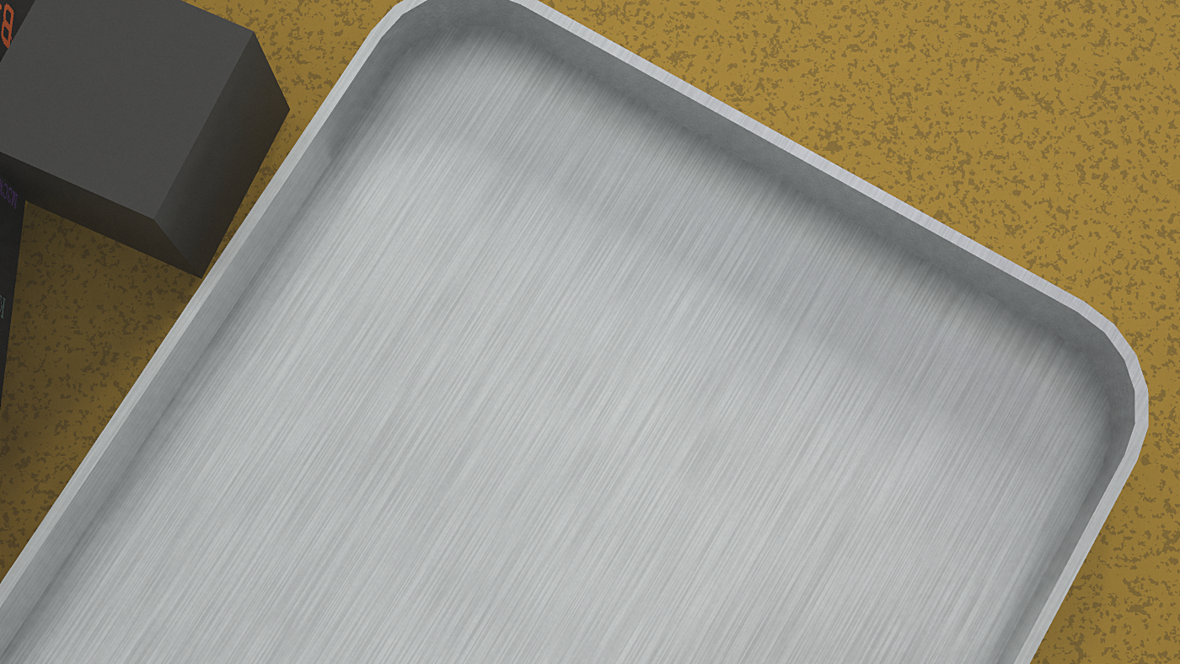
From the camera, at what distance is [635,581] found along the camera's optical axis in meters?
0.392

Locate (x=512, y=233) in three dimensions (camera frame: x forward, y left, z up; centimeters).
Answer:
(41.1, 1.8, 2.3)

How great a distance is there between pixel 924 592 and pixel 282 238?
0.542 ft

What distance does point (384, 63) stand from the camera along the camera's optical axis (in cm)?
41.5

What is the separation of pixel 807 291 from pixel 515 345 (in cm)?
6.8

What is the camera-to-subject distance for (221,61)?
0.376m

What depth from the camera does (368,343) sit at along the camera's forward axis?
0.405m

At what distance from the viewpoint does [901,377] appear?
40.2 cm

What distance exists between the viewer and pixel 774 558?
39.3cm

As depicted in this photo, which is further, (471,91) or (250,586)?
(471,91)

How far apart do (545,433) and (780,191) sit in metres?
0.078

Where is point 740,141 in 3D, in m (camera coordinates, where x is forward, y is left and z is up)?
(0.406, -0.034, 0.043)

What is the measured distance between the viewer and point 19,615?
386 mm

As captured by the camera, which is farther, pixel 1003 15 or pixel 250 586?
pixel 1003 15

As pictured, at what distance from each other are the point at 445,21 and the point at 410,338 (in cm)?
7.6

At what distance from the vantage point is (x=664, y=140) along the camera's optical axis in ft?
1.366

